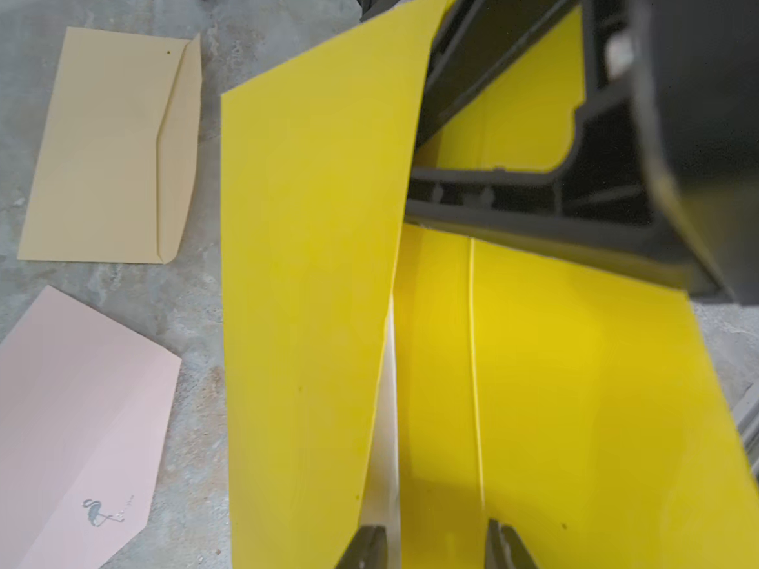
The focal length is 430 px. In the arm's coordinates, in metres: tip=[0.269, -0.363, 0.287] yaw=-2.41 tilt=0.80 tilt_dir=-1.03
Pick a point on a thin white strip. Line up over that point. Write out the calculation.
Thin white strip: pixel (390, 414)
Going straight down, the gripper lands at: (430, 534)
Gap right in the image ≈ -0.010 m
Gap up in the image ≈ 0.026 m
Image right, in the arm's axes = (cos(yaw), sin(yaw)) = (cos(-2.41), sin(-2.41)) = (-0.744, -0.668)
Image up, in the arm's axes = (-sin(yaw), cos(yaw)) = (0.668, -0.744)
Move = gap right × image right + gap up × image up = -0.010 × (-0.744, -0.668) + 0.026 × (0.668, -0.744) = (0.025, -0.013) m
New position = tip + move = (0.269, -0.363) + (0.025, -0.013) = (0.294, -0.376) m
Length of the move = √(0.025² + (-0.013)²) = 0.028 m
Lined up already (within 0.02 m)? 0.028 ≥ 0.02, so no
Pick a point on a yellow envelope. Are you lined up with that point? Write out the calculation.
Yellow envelope: pixel (607, 427)
Going straight down, the gripper lands at: (430, 534)
Gap right in the image ≈ 0.033 m
Gap up in the image ≈ 0.022 m
Image right, in the arm's axes = (cos(yaw), sin(yaw)) = (cos(-2.41), sin(-2.41)) = (-0.744, -0.668)
Image up, in the arm's axes = (-sin(yaw), cos(yaw)) = (0.668, -0.744)
Move = gap right × image right + gap up × image up = 0.033 × (-0.744, -0.668) + 0.022 × (0.668, -0.744) = (-0.010, -0.038) m
New position = tip + move = (0.269, -0.363) + (-0.010, -0.038) = (0.259, -0.401) m
Length of the move = √((-0.010)² + (-0.038)²) = 0.039 m
Lined up (within 0.02 m)? 0.039 ≥ 0.02, so no
